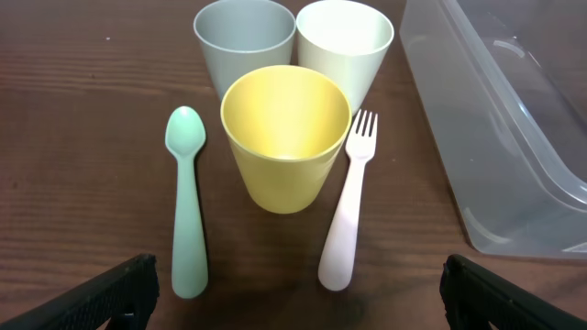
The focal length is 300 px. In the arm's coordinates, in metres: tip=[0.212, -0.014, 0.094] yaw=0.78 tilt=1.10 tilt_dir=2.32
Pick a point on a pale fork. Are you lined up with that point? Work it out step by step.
Pale fork: at (337, 260)
Spot straight below the gripper: (282, 325)
Offset right in the picture ≈ 0.035 m
Offset up in the picture ≈ 0.038 m
Picture right, in the arm's axes = (cos(yaw), sin(yaw)) = (cos(0.78), sin(0.78)) = (0.711, 0.703)
Picture up, in the arm's axes = (-sin(yaw), cos(yaw)) = (-0.703, 0.711)
Move = offset right × picture right + offset up × picture up = 0.035 × (0.711, 0.703) + 0.038 × (-0.703, 0.711) = (-0.002, 0.052) m
New position = tip + move = (0.212, -0.014) + (-0.002, 0.052) = (0.210, 0.038) m
Distance to move = √((-0.002)² + 0.052²) = 0.052 m
Lined up (within 0.02 m)? 0.052 ≥ 0.02, so no
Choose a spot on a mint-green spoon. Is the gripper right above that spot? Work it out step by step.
Mint-green spoon: at (186, 133)
Spot straight below the gripper: (282, 325)
Offset right in the picture ≈ -0.085 m
Offset up in the picture ≈ 0.140 m
Picture right, in the arm's axes = (cos(yaw), sin(yaw)) = (cos(0.78), sin(0.78)) = (0.711, 0.703)
Picture up, in the arm's axes = (-sin(yaw), cos(yaw)) = (-0.703, 0.711)
Move = offset right × picture right + offset up × picture up = -0.085 × (0.711, 0.703) + 0.140 × (-0.703, 0.711) = (-0.159, 0.040) m
New position = tip + move = (0.212, -0.014) + (-0.159, 0.040) = (0.053, 0.026) m
Distance to move = √((-0.159)² + 0.040²) = 0.164 m
Lined up (within 0.02 m)? 0.164 ≥ 0.02, so no
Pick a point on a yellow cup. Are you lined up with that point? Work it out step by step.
Yellow cup: at (286, 106)
Spot straight below the gripper: (282, 325)
Offset right in the picture ≈ -0.004 m
Offset up in the picture ≈ 0.127 m
Picture right, in the arm's axes = (cos(yaw), sin(yaw)) = (cos(0.78), sin(0.78)) = (0.711, 0.703)
Picture up, in the arm's axes = (-sin(yaw), cos(yaw)) = (-0.703, 0.711)
Move = offset right × picture right + offset up × picture up = -0.004 × (0.711, 0.703) + 0.127 × (-0.703, 0.711) = (-0.092, 0.087) m
New position = tip + move = (0.212, -0.014) + (-0.092, 0.087) = (0.120, 0.073) m
Distance to move = √((-0.092)² + 0.087²) = 0.127 m
Lined up (within 0.02 m)? 0.127 ≥ 0.02, so no
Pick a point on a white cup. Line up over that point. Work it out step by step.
White cup: at (345, 31)
Spot straight below the gripper: (282, 325)
Offset right in the picture ≈ 0.045 m
Offset up in the picture ≈ 0.218 m
Picture right, in the arm's axes = (cos(yaw), sin(yaw)) = (cos(0.78), sin(0.78)) = (0.711, 0.703)
Picture up, in the arm's axes = (-sin(yaw), cos(yaw)) = (-0.703, 0.711)
Move = offset right × picture right + offset up × picture up = 0.045 × (0.711, 0.703) + 0.218 × (-0.703, 0.711) = (-0.121, 0.187) m
New position = tip + move = (0.212, -0.014) + (-0.121, 0.187) = (0.091, 0.173) m
Distance to move = √((-0.121)² + 0.187²) = 0.223 m
Lined up before moving (within 0.02 m)? 0.223 ≥ 0.02, so no
